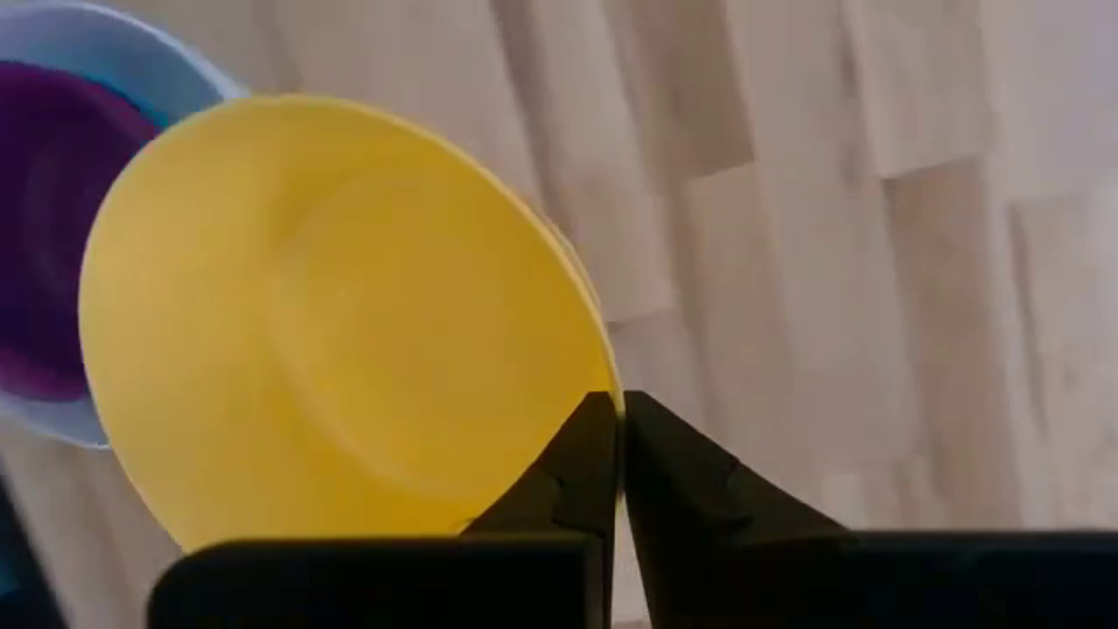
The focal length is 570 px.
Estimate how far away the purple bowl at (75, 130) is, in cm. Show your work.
Physical span ≈ 11.9 cm
Opposite edges: (78, 77), (78, 397)
Span in pixels = 397 - 77 = 320 px
Distance = focal length · physical span / span in pixels = 570 · 11.9 / 320 = 21.2 cm
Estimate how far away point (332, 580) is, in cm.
3.5
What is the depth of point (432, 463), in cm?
14.6
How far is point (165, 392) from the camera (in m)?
0.128
